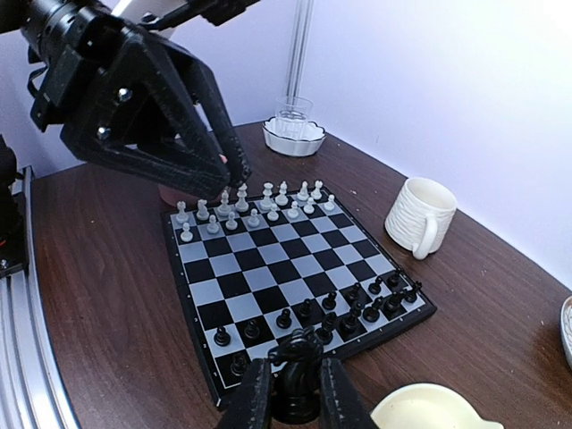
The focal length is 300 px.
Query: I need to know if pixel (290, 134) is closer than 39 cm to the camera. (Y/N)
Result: N
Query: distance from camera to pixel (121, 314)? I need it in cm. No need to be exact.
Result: 28 cm
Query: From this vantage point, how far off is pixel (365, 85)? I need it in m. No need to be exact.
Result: 0.68 m
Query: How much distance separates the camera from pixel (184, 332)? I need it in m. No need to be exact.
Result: 0.28 m
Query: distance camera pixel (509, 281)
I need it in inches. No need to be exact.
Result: 16 in
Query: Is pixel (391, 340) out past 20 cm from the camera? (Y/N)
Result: Y
